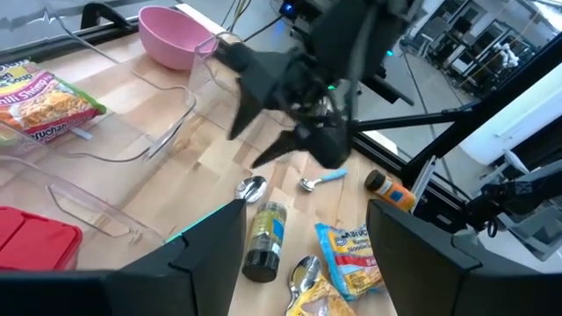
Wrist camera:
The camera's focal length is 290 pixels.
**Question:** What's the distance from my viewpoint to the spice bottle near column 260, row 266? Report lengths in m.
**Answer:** Around 0.338 m.

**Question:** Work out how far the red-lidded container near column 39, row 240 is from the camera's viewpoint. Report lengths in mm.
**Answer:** 209 mm or so.

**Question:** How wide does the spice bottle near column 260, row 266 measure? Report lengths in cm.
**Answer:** That'd be about 4.1 cm.

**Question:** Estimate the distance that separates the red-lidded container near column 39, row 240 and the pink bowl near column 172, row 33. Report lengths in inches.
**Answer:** About 20.2 in apart.

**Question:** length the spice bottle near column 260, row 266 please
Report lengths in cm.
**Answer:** I'd put the spice bottle near column 260, row 266 at 10.7 cm.

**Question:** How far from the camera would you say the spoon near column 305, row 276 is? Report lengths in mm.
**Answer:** I'd say 385 mm.

